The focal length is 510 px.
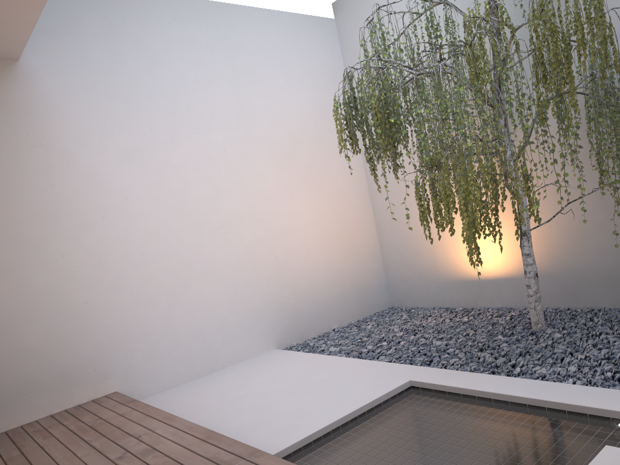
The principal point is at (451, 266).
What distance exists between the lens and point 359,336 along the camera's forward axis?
478cm

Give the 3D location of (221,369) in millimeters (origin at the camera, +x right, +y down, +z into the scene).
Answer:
(-2019, 901, 4467)

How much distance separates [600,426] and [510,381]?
702mm

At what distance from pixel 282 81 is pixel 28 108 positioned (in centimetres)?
205

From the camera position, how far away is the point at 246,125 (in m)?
4.71

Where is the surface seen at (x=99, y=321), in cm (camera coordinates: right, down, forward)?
(-265, 41, 382)

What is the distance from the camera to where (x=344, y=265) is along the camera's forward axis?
5459 millimetres

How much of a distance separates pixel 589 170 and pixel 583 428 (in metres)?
2.25

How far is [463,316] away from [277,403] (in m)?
1.99

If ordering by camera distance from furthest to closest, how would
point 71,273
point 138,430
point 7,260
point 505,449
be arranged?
point 71,273 > point 7,260 > point 138,430 > point 505,449

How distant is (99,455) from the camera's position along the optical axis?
2638 millimetres

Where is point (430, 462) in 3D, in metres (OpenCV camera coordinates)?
(-0.09, 0.88, 2.29)

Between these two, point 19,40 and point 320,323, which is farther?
point 320,323

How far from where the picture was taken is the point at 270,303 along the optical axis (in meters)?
4.83

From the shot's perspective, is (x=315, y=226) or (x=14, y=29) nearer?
(x=14, y=29)

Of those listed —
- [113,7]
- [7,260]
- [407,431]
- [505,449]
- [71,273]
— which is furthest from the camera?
[113,7]

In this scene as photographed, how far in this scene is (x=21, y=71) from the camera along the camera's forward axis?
11.6ft

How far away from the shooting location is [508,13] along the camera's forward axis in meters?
4.10

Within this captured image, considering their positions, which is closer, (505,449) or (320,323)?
(505,449)

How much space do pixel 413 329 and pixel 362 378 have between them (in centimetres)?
127

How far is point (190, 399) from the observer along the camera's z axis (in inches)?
149

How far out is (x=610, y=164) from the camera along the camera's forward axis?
151 inches

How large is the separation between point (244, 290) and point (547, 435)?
3.35 m
